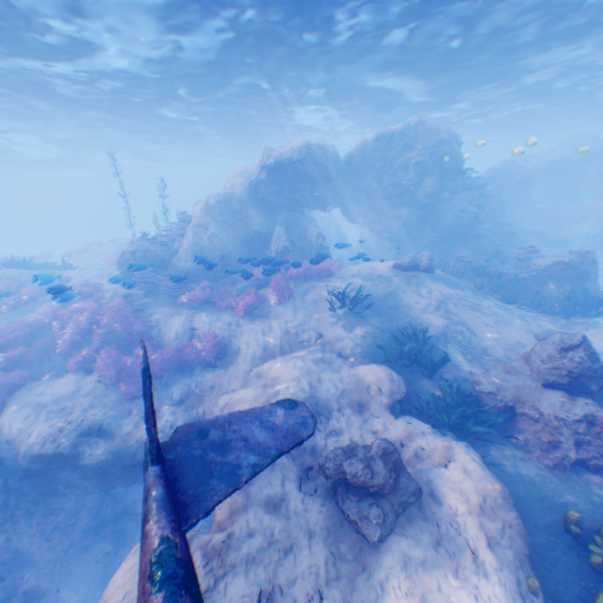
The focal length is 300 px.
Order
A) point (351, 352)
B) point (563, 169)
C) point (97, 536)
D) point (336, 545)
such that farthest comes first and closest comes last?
point (563, 169) → point (97, 536) → point (351, 352) → point (336, 545)

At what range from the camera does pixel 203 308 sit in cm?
1373

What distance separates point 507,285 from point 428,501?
13.8 metres

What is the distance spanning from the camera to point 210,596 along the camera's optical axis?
391cm

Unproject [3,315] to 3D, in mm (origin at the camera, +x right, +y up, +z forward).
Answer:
(-13731, -629, 13883)

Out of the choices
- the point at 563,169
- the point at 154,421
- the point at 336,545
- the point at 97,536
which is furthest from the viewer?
the point at 563,169

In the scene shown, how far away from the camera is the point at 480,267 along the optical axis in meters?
14.9

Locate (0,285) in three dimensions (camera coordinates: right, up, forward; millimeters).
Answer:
(-15655, 857, 15680)

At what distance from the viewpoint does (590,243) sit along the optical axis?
82.5 ft

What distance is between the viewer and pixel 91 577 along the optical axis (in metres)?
11.0

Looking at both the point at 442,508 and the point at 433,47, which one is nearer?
the point at 442,508

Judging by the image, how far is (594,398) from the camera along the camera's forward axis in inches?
297

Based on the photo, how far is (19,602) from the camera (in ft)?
29.3

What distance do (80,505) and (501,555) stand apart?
1242 cm

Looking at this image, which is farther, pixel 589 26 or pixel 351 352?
pixel 589 26

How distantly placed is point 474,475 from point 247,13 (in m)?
16.7

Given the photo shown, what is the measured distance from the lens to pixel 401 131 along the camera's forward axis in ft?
60.2

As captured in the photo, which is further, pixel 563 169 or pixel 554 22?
pixel 563 169

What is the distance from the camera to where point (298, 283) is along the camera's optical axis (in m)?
14.1

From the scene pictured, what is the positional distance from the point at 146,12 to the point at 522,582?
18.9 meters

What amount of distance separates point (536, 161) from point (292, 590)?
36.1 metres

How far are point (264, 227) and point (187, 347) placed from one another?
836 cm

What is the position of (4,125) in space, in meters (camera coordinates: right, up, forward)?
(-24.69, 14.60, 25.05)
